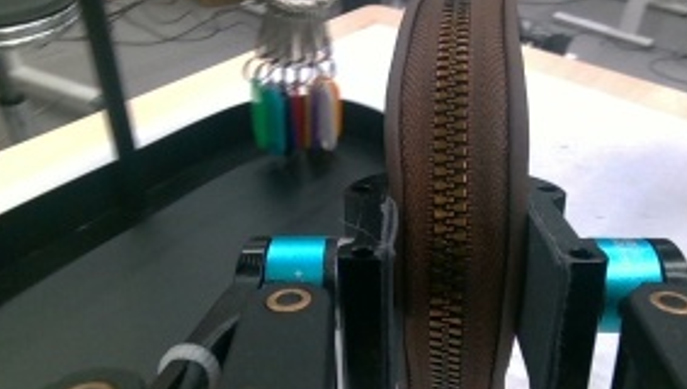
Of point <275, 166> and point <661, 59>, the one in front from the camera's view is point <275, 166>.
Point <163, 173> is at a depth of 33.6 cm.
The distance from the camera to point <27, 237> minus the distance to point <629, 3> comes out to -208.6 cm.
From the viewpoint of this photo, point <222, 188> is 34.1 cm away.
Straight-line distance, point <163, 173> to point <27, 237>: 8.0 cm.
